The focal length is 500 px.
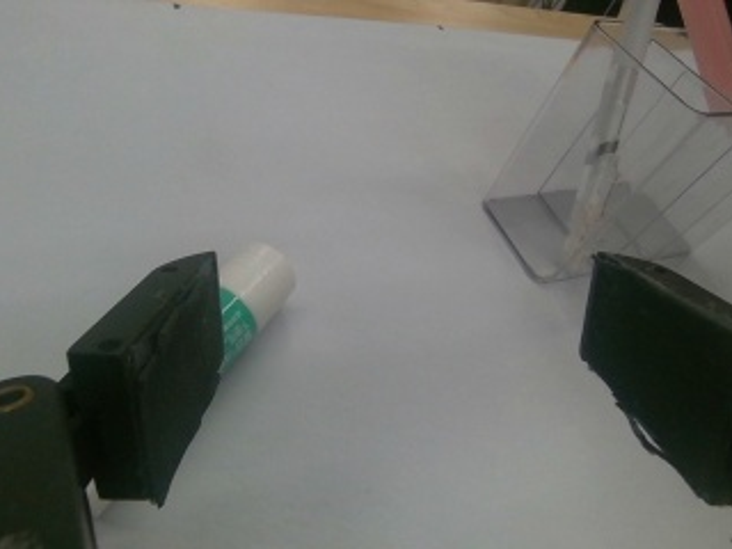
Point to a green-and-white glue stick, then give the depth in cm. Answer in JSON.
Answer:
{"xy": [245, 300], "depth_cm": 16.7}

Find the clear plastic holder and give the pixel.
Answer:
[655, 161]

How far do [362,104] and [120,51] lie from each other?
0.14 metres

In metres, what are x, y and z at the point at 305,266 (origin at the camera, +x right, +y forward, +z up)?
(-0.026, 0.214, 0.003)

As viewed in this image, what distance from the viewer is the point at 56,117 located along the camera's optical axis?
0.743 ft

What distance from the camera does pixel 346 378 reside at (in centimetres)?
18.7

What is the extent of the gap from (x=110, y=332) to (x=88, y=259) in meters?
0.14

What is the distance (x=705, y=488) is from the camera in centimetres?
7.3

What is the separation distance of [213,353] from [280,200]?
15.5cm

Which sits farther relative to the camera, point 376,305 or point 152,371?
point 376,305

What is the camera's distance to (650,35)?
20.4 centimetres

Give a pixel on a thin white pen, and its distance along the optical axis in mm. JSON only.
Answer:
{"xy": [607, 138], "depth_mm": 203}

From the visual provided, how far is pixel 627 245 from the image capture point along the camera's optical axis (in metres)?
0.25

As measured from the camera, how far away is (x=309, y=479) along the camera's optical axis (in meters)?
0.16

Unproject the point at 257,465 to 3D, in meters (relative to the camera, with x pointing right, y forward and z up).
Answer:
(-0.035, 0.159, -0.062)

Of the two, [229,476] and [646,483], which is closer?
[229,476]

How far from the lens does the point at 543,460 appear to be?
0.19 meters

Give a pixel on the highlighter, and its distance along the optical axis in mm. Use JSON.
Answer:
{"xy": [721, 56], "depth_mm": 215}

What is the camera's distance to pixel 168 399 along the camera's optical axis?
0.07 metres

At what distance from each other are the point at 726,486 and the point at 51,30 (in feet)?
1.11
